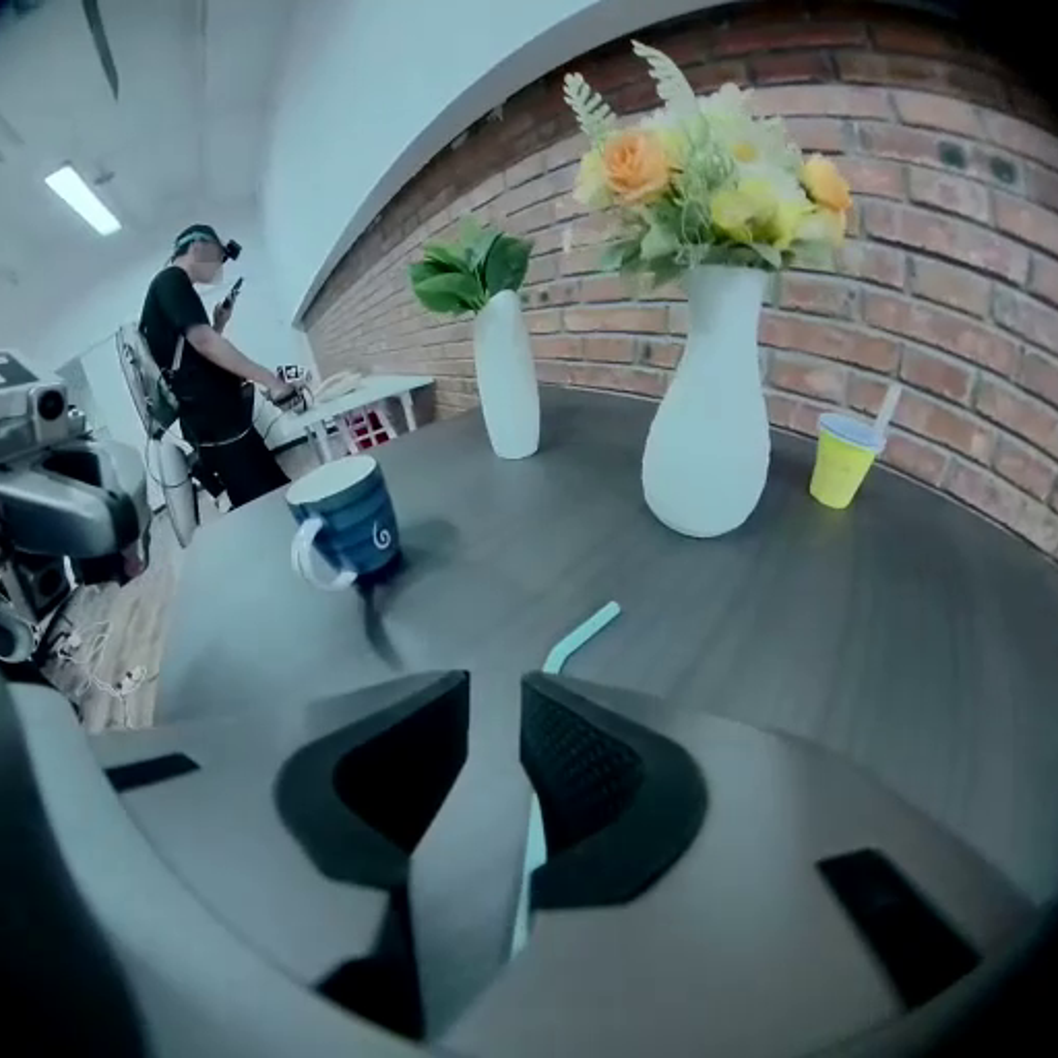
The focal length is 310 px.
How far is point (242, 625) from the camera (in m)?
0.240
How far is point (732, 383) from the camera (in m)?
0.171
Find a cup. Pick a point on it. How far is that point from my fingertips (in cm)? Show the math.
Where the fingertips would meet: pixel (471, 668), depth ≈ 10.7 cm
Cup: pixel (339, 505), depth ≈ 20.7 cm
Forward = object depth - fingertip depth = 20.7 - 10.7 = 10.0 cm
Right of the fingertips ≈ -9.9 cm
Down from the fingertips ≈ -6.5 cm
Distance = √(forward² + right² + down²) = √(10.0² + (-9.9)² + (-6.5)²) = 15.5 cm
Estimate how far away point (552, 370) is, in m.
0.711
